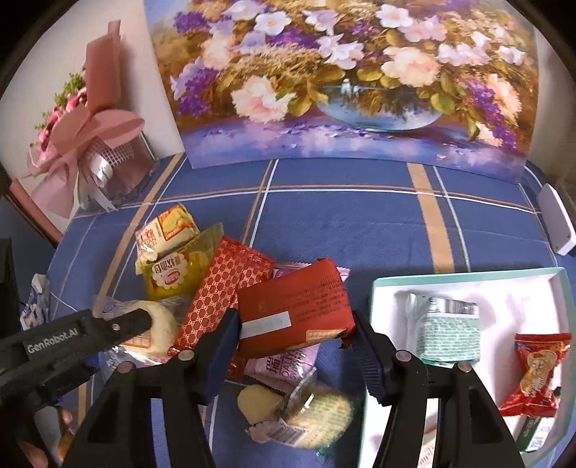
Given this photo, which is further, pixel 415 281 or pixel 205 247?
pixel 205 247

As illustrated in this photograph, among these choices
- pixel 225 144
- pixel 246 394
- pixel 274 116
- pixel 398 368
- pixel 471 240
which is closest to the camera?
pixel 398 368

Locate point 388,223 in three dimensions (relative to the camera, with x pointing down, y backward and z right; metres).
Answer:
(-0.032, -0.222, 0.105)

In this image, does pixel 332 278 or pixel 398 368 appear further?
pixel 332 278

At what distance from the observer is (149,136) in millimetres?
360

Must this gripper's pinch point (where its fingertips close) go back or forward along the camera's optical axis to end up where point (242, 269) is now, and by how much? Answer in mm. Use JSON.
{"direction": "forward", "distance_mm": 57}

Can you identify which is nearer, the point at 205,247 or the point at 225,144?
the point at 205,247

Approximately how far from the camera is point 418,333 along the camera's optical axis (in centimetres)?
14.0

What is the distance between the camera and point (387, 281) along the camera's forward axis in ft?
0.53

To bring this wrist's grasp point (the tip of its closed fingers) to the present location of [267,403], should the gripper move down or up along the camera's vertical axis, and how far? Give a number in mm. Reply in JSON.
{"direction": "down", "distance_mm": 65}

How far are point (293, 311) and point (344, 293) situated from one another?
27 millimetres

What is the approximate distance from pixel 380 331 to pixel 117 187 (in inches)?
18.58

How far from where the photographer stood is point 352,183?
26.0 centimetres

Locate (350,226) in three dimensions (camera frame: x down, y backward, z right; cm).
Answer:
(-2.8, -22.7, 6.3)

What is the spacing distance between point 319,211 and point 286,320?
6.53 inches

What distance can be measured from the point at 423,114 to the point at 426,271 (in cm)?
20.7

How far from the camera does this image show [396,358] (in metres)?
0.07

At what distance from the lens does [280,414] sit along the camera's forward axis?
108mm

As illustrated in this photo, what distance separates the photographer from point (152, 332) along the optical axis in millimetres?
146

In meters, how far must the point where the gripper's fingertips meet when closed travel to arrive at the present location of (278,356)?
0.04

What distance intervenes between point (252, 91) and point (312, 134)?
0.10 metres

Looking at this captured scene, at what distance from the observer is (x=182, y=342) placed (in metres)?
0.14

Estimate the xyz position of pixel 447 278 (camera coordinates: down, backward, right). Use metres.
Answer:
(0.021, -0.152, 0.132)

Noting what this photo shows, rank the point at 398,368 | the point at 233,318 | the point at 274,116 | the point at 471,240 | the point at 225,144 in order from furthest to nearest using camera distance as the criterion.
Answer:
the point at 225,144 > the point at 274,116 > the point at 471,240 > the point at 233,318 > the point at 398,368

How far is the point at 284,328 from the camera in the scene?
10.2 centimetres

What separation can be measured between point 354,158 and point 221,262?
0.23 meters

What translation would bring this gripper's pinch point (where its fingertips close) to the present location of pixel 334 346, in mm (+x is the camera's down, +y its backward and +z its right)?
(40, -40, 35)
